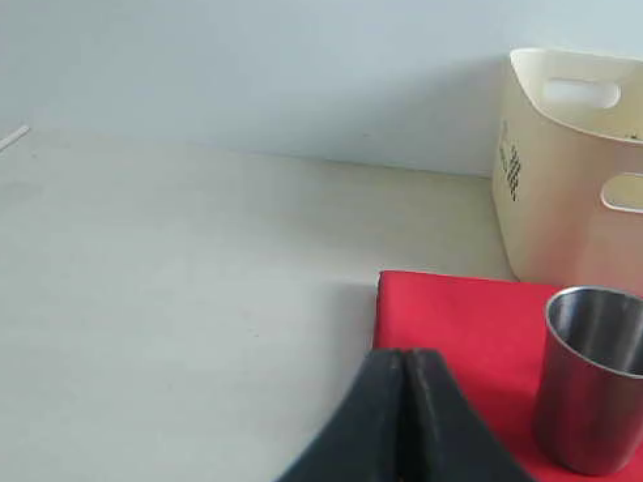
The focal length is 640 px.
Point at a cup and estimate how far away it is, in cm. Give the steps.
Pixel: (605, 379)
Edges: (605, 474), (624, 293)
Size in the image = √((624 − 605)² + (474 − 293)²) = 182 px
Physical size ≈ 9.7 cm
Depth = focal length × physical size / size in the image = 640 × 9.7 / 182 = 34.1 cm
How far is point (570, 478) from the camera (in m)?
0.34
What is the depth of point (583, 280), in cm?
49.5
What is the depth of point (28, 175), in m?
0.60
